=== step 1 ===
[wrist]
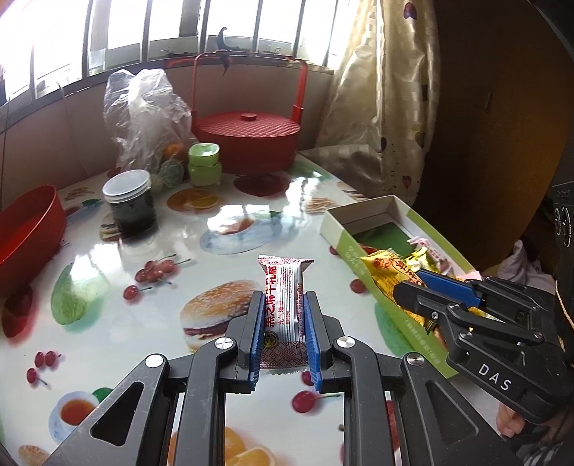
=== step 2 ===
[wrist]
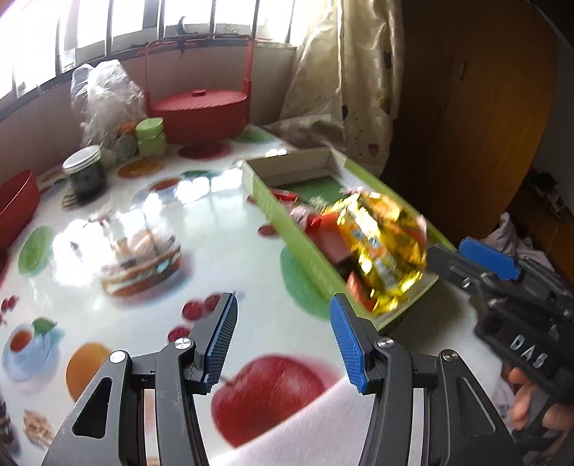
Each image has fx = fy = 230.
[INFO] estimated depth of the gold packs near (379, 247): 20.7 cm
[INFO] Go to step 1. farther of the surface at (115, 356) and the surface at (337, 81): the surface at (337, 81)
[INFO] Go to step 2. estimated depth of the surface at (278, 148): 40.2 cm
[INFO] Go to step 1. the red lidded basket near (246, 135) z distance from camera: 36.1 cm
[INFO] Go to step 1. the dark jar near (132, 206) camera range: 24.5 cm
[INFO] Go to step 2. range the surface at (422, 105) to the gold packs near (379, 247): 76.2 cm
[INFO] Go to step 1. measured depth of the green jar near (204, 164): 32.2 cm
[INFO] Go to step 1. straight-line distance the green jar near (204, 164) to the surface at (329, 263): 23.2 cm
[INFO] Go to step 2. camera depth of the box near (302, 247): 20.3 cm
